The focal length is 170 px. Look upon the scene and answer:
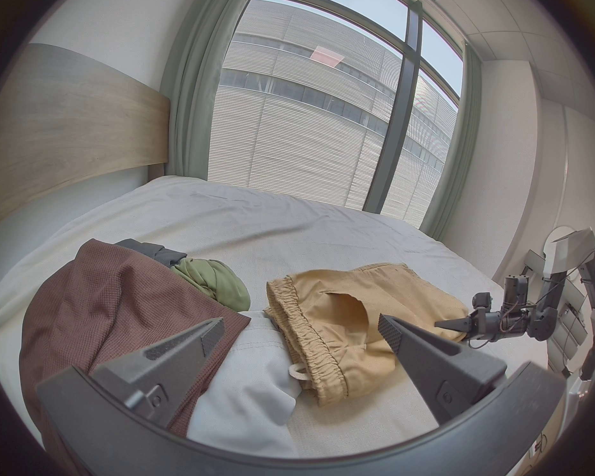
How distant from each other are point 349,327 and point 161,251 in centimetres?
26.8

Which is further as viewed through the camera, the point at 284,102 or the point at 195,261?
the point at 284,102

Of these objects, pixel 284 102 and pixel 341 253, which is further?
pixel 284 102

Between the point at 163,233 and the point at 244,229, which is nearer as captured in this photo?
the point at 163,233

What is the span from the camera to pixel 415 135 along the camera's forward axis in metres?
1.13

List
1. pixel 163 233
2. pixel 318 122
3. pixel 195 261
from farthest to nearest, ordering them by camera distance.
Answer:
pixel 318 122 > pixel 163 233 > pixel 195 261

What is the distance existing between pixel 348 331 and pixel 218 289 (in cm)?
16.2

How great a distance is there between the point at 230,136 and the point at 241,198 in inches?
21.53

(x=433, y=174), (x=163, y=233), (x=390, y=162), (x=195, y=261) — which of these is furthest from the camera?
(x=433, y=174)

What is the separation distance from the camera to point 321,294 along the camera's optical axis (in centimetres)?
18.6

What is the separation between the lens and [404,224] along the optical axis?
48.57 inches

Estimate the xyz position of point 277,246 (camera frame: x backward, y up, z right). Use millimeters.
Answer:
(-408, -20, -49)

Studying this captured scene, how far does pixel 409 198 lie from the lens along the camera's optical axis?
1.41 metres

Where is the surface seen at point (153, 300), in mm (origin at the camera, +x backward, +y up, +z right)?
(-130, -65, -148)

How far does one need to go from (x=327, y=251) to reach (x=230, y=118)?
105.5 cm

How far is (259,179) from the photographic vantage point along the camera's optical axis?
1.09 m

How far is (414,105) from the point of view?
3.318ft

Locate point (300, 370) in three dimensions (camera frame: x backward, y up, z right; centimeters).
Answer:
(-13.1, -12.7, 0.3)

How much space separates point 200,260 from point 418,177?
1.83m

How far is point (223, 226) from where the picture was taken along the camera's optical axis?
0.42 m

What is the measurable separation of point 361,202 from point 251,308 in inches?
54.23

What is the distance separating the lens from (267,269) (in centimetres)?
32.2

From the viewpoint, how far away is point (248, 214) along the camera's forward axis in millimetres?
549
